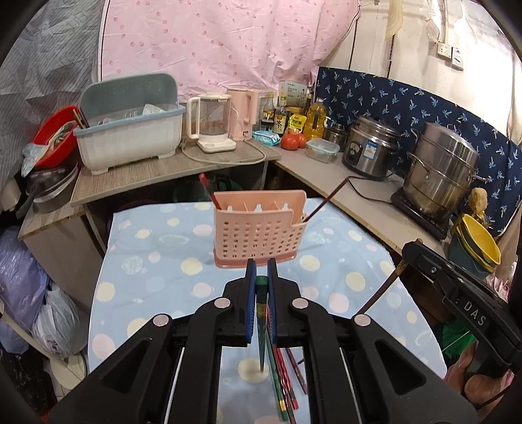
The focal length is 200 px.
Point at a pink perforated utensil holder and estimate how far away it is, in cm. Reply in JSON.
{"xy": [259, 228], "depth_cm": 36.1}
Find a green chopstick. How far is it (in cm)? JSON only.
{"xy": [261, 313], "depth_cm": 11.5}
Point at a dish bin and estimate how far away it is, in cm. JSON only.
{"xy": [130, 130], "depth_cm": 49.8}
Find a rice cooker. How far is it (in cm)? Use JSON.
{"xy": [369, 147], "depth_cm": 75.4}
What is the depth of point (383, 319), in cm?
32.7
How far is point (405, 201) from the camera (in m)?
0.623
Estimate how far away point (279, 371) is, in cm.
24.1
